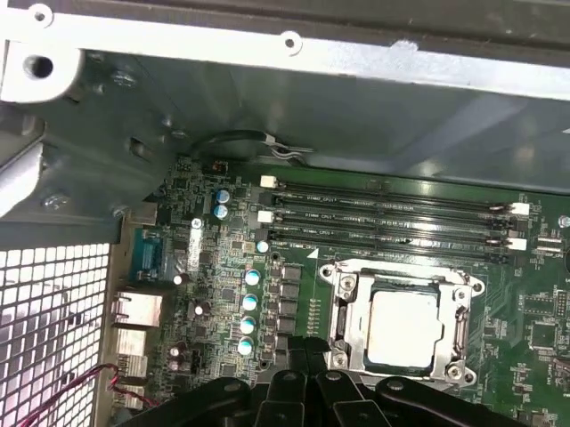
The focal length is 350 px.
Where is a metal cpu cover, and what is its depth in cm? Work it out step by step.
Pixel: (401, 326)
Edges: (332, 318), (467, 330)
Size in the image = sqrt((467 - 332)**2 + (330 - 318)**2) = 136 px
Actual size ~ 8.2 cm
Depth = focal length * actual size / size in the image = 350 * 8.2 / 136 = 21.1 cm
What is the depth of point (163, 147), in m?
0.16
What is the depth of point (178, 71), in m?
0.10
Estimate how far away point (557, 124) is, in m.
0.11
